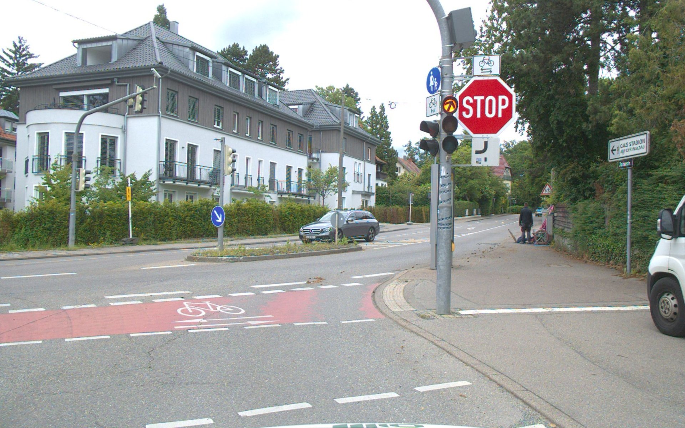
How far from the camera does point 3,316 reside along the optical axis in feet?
26.7

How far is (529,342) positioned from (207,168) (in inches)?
1384

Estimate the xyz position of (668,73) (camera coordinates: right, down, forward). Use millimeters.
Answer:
(6638, -2710, 11933)

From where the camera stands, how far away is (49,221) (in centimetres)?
2463

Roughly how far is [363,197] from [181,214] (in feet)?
117

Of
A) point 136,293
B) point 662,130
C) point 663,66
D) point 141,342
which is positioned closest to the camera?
point 141,342

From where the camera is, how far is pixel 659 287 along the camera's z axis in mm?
7685

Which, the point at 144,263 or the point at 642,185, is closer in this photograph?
the point at 642,185

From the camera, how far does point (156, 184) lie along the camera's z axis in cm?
3507

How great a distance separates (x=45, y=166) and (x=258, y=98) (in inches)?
705

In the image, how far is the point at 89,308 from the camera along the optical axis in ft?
29.1

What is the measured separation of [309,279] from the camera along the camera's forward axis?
13055 mm

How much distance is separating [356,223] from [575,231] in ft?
35.5

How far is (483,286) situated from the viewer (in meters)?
11.8

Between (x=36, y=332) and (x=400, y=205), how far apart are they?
6221cm

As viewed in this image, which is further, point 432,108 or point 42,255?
point 42,255

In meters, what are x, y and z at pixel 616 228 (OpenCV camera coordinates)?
(7.03, 0.45, 15.08)

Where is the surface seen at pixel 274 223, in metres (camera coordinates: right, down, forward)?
(-4.49, 0.74, 35.22)

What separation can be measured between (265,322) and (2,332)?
3.24 metres

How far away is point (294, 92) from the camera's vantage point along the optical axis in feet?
223

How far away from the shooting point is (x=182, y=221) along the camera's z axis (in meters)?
29.3

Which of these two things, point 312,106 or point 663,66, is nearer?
point 663,66

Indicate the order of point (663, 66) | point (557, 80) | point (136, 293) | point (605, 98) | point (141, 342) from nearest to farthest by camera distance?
point (141, 342)
point (136, 293)
point (663, 66)
point (605, 98)
point (557, 80)
